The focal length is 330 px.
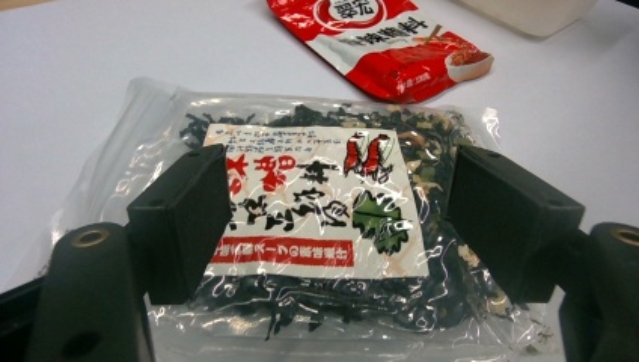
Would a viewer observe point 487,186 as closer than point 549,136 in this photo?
Yes

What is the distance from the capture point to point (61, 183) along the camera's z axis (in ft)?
0.641

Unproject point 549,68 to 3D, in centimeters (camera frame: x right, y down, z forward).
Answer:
(23.6, -11.4, 33.0)

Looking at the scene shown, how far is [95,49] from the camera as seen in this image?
0.281 meters

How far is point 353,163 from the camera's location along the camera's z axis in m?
0.192

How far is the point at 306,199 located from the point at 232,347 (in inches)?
3.03

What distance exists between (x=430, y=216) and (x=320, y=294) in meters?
0.071

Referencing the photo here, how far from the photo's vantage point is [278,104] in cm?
23.3

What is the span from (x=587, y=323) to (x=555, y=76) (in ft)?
1.134

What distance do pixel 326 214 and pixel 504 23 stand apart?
1.191 feet

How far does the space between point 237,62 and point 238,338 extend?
230 mm

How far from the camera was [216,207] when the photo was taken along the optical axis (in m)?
0.095

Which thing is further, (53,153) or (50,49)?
(50,49)

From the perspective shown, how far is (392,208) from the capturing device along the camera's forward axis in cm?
17.3

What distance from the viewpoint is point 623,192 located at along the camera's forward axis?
0.235 m

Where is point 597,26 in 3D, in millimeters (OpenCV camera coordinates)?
(346, -190, 401)

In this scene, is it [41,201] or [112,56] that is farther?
[112,56]

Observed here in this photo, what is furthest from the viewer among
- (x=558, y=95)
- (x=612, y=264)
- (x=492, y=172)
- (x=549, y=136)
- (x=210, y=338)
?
(x=558, y=95)

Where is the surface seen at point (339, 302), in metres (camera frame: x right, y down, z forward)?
(0.010, 0.055, 0.148)

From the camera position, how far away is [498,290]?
0.160 meters

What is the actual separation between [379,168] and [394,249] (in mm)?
51

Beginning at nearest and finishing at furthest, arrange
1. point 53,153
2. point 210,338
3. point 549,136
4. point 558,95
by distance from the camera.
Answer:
1. point 210,338
2. point 53,153
3. point 549,136
4. point 558,95

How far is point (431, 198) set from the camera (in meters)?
0.179
